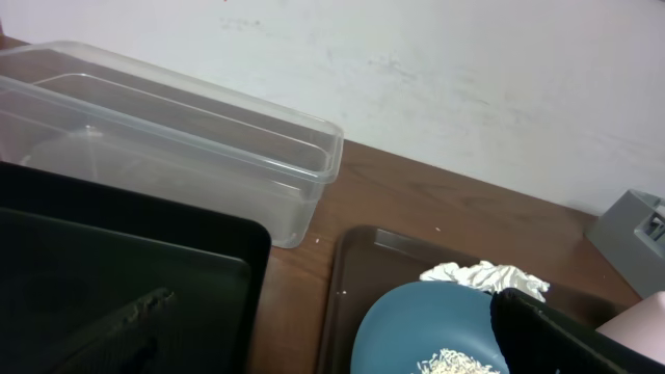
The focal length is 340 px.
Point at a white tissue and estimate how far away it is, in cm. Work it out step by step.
Location: (485, 276)
Edges: (434, 267), (549, 287)
Size in pixels = sqrt((549 - 434)**2 + (287 - 267)**2) = 117 px
Actual size ~ 12.0 cm
Distance from the camera = focal length * actual size / size in pixels = 340 * 12.0 / 117 = 34.9 cm
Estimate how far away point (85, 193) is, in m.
0.282
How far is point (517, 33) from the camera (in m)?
0.525
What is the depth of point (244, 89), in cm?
58.8
